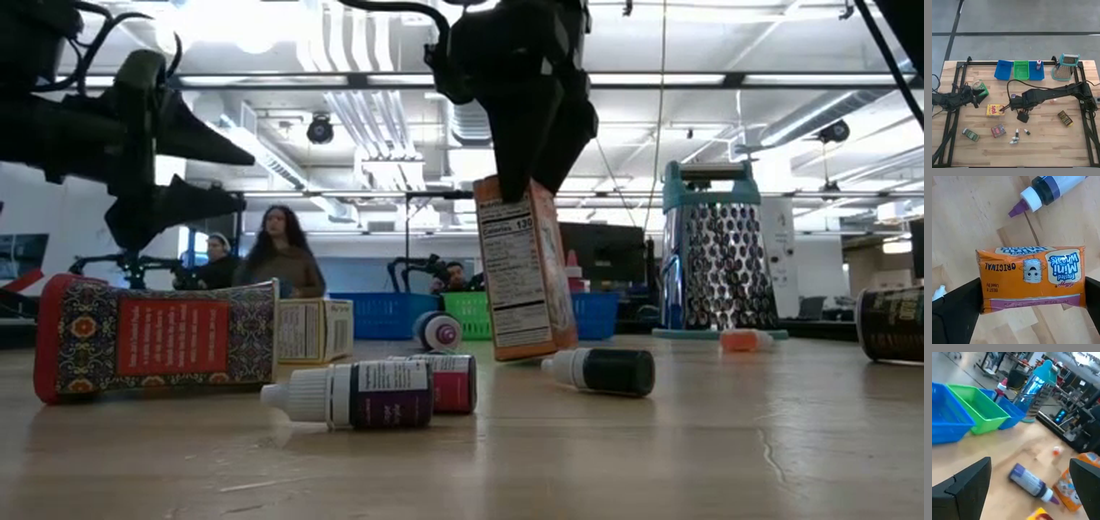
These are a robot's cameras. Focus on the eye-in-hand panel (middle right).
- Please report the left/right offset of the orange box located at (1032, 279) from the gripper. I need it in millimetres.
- left by 5 mm
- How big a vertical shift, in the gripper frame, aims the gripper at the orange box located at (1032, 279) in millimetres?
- up by 14 mm
